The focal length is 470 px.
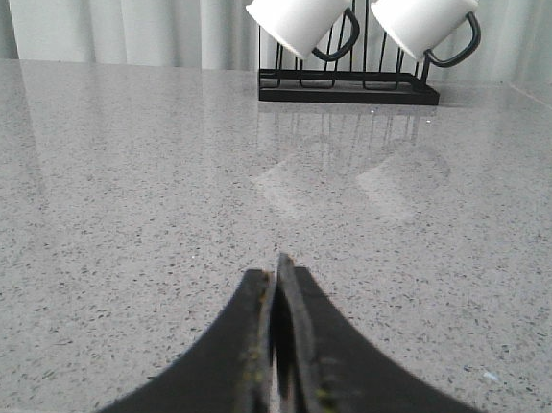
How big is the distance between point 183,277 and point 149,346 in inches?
1.99

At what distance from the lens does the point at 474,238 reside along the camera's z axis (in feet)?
0.997

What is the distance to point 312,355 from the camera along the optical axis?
74mm

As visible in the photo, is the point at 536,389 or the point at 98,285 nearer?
the point at 536,389

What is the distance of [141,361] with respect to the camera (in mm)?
201

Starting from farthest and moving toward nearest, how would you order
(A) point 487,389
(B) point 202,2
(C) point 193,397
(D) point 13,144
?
(B) point 202,2
(D) point 13,144
(A) point 487,389
(C) point 193,397

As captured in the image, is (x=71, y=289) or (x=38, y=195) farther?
(x=38, y=195)

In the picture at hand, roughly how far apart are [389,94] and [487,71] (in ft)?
0.800

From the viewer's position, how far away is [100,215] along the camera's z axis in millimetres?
309

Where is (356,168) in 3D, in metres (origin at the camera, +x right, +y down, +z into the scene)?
(0.068, -0.032, 0.398)

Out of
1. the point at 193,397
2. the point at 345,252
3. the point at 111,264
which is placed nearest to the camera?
the point at 193,397

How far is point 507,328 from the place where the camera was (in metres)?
0.230

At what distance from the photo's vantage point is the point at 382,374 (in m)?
0.068

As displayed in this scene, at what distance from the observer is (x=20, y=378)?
0.191 meters

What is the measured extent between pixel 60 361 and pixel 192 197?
15.7 cm

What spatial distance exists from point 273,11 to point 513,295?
1.234ft

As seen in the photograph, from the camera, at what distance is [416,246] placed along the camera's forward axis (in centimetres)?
29.1

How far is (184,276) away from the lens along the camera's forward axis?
0.833ft

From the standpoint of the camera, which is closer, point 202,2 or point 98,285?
point 98,285

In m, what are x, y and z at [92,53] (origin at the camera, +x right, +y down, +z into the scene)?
(-0.285, -0.239, 0.732)

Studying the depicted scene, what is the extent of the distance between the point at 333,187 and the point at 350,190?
0.013 meters

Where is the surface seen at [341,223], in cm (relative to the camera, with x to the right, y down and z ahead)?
(4.3, 1.1, 31.2)

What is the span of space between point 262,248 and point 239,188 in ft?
0.272
